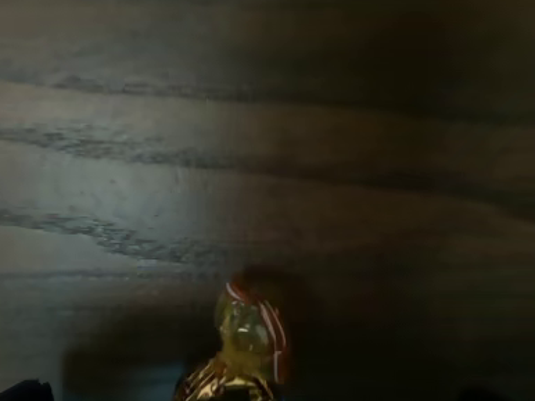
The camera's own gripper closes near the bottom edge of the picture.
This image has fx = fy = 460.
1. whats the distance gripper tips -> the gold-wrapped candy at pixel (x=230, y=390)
11 millimeters
